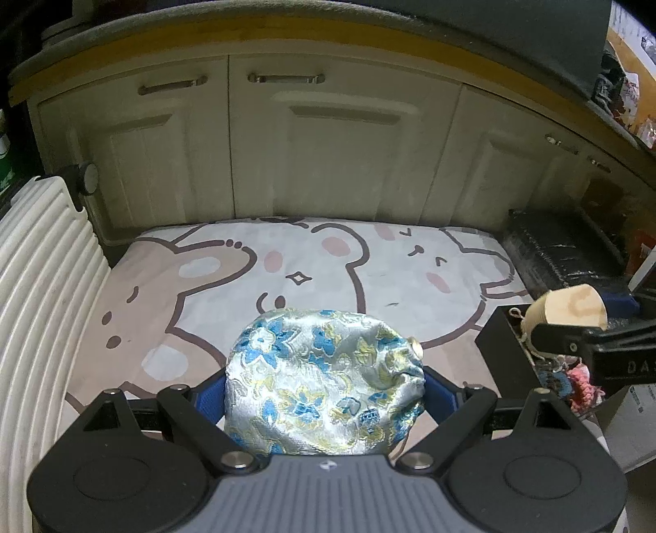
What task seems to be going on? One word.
Grasping
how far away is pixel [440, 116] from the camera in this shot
approx. 0.403 m
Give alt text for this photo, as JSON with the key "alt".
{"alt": "A gripper holding a shiny floral pouch over a cartoon-print mat, with pale cabinets behind"}
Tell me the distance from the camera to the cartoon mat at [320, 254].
approx. 0.473 m
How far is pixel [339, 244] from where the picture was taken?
approx. 0.495 m
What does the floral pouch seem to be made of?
Shiny, satin-like fabric
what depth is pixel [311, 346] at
approx. 0.128 m
